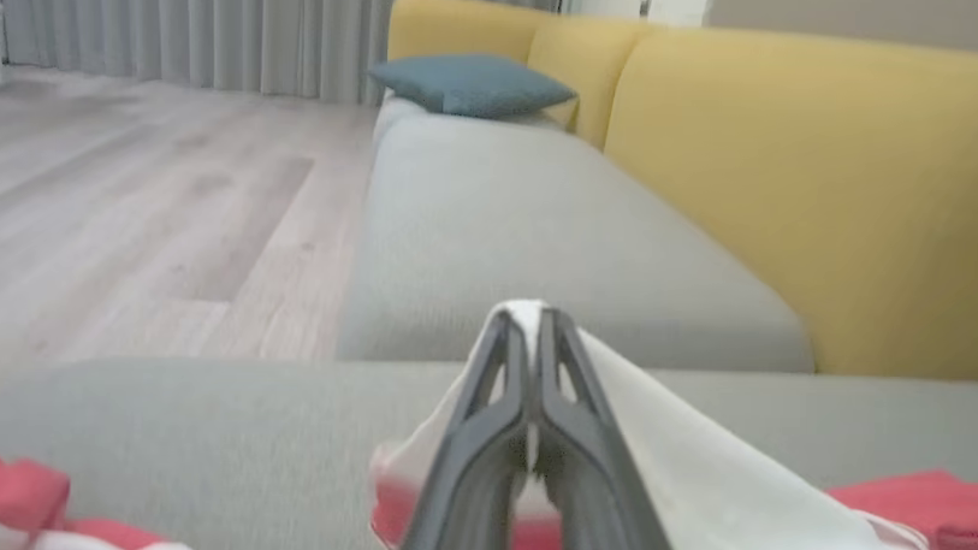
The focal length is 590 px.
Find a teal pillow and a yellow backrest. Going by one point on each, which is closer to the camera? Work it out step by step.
Teal pillow: at (461, 84), depth ≈ 165.0 cm
Yellow backrest: at (916, 181), depth ≈ 65.3 cm
Depths: 65.3 < 165.0
Closer: yellow backrest
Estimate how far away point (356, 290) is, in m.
0.686
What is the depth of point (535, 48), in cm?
258.9
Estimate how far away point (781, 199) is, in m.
0.875
